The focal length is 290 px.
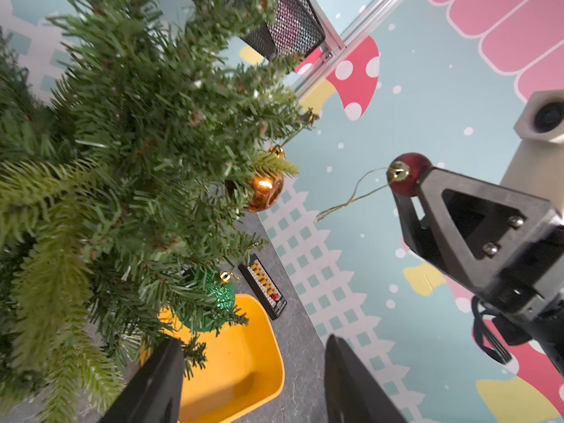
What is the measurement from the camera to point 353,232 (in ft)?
2.583

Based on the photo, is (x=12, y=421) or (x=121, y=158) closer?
(x=121, y=158)

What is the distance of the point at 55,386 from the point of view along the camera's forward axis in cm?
15.6

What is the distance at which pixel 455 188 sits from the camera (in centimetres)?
19.2

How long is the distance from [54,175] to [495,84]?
793mm

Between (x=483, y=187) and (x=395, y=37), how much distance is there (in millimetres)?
687

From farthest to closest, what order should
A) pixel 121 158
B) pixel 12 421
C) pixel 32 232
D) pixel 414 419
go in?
pixel 414 419, pixel 12 421, pixel 121 158, pixel 32 232

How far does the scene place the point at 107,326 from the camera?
214 mm

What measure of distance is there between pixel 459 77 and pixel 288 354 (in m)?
0.686

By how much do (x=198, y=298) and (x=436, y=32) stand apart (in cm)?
77.7

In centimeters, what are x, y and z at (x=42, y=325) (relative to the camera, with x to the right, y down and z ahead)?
(-9.0, 4.0, 9.6)

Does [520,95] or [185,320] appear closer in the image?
[185,320]

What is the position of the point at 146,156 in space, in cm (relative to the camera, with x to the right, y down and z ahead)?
(-8.1, -3.0, 16.0)

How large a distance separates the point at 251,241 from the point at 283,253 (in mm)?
672

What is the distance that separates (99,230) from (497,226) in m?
0.233

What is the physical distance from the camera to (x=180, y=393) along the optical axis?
95 mm

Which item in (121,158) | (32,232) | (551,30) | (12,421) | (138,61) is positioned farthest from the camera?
(551,30)

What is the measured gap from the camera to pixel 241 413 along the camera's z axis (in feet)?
1.284

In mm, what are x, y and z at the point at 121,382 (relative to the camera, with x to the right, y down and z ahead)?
(-116, 116, 189)

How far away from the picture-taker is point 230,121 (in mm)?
127

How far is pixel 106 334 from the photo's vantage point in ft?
0.705

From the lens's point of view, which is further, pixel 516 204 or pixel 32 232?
pixel 516 204

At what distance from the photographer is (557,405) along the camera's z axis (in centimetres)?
60.2
